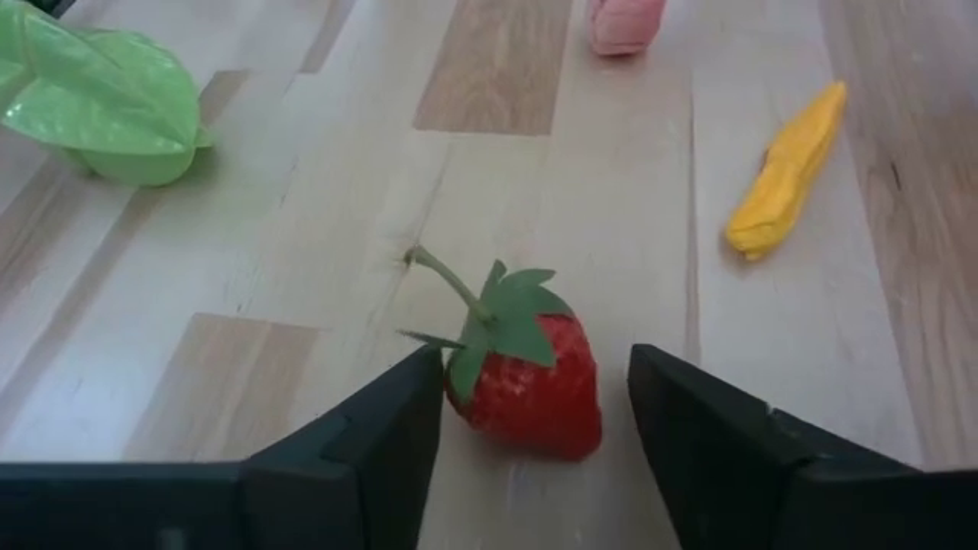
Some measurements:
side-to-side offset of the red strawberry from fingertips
0.3 cm to the left
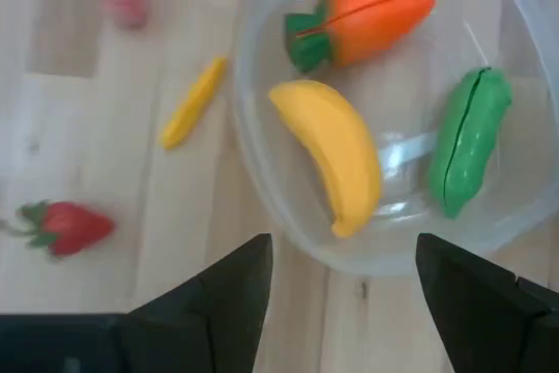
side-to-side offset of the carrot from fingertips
1.6 cm to the right
